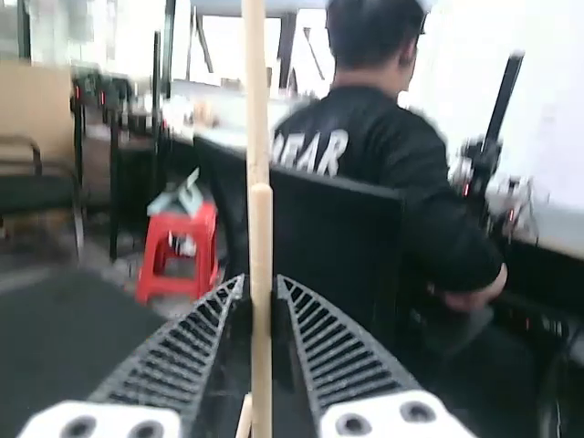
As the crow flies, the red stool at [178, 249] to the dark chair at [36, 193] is 0.54m.
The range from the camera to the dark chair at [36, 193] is 1.44m.
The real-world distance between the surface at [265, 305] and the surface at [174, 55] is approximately 2.05m.
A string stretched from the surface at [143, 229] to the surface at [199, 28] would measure 0.96m.
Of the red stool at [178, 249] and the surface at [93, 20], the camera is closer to the red stool at [178, 249].
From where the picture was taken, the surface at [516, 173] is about 1.31m away.
